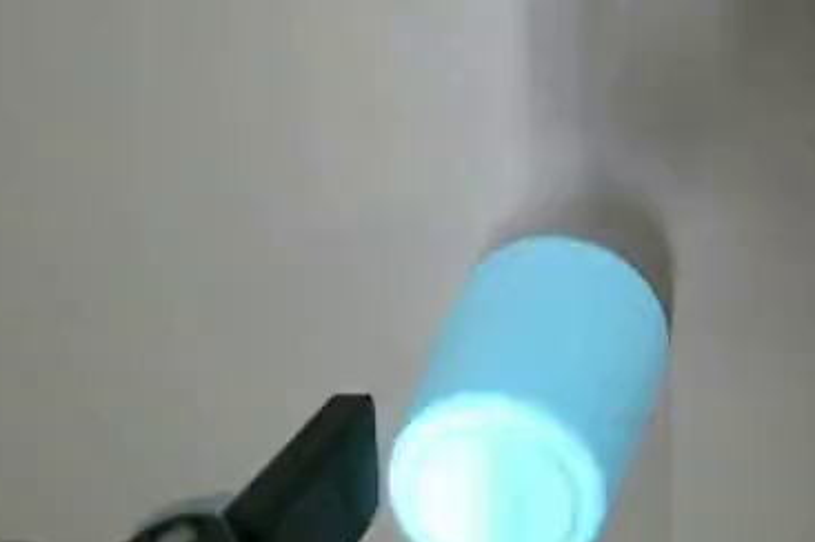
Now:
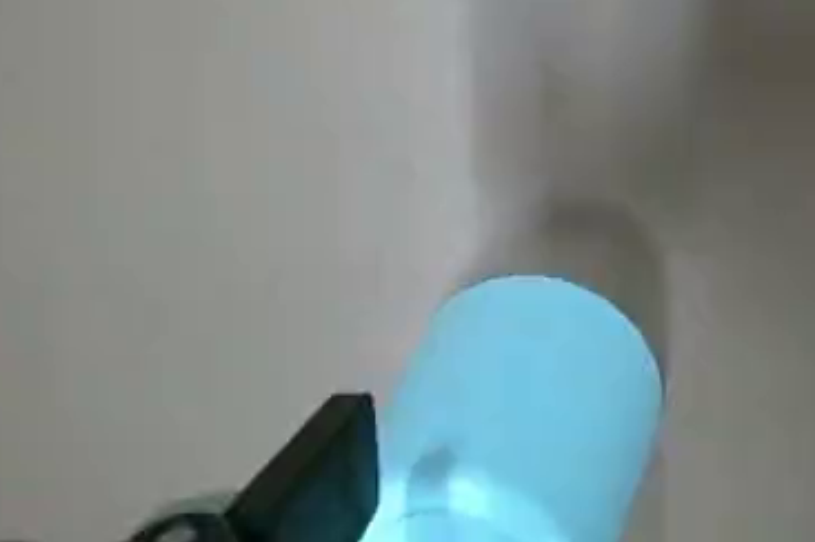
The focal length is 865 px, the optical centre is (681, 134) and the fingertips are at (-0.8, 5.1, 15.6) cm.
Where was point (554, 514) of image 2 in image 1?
[578, 432]
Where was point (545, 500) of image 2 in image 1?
[571, 421]
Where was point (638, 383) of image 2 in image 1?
[648, 329]
